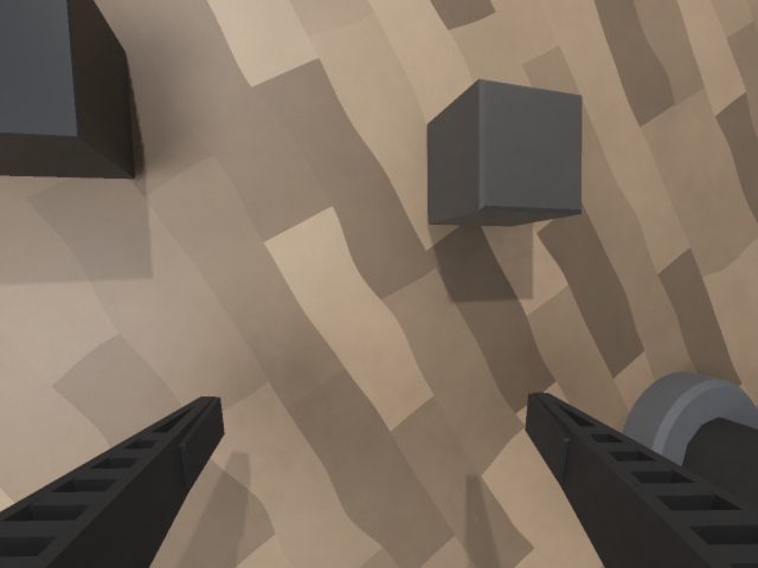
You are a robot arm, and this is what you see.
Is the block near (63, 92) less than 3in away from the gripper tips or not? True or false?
false
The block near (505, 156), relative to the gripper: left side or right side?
right
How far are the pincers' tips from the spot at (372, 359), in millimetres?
53
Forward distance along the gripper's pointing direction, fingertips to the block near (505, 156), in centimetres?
3.7
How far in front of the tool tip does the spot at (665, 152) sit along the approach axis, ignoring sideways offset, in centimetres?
12.2
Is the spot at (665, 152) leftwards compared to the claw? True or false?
false
